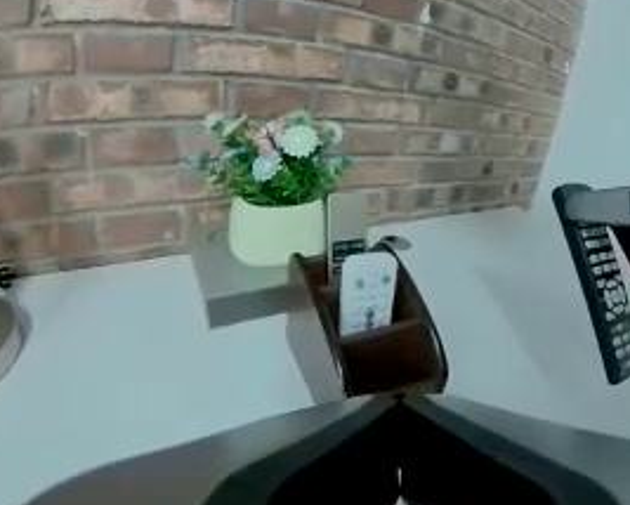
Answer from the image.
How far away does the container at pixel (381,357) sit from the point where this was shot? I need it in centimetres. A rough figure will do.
32 cm
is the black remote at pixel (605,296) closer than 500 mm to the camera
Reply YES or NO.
YES
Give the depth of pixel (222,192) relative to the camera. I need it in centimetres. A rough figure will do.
53 cm
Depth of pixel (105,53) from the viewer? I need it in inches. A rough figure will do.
15 in
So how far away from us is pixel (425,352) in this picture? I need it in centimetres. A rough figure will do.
31 cm
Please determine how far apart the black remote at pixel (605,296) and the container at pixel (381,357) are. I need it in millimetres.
207 mm
